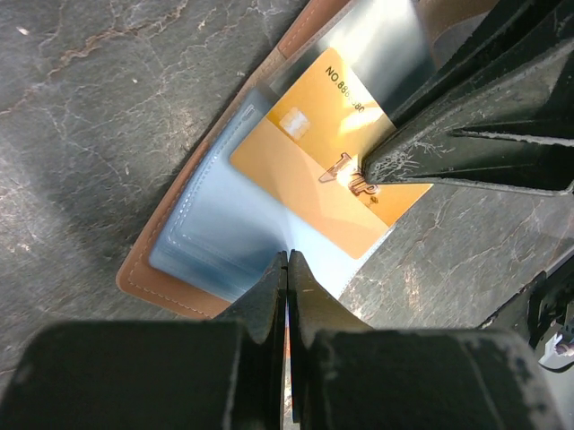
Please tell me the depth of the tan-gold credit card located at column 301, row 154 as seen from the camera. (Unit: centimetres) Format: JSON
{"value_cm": 13.6}
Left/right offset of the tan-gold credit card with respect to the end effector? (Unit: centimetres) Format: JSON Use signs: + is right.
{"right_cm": 0.6}
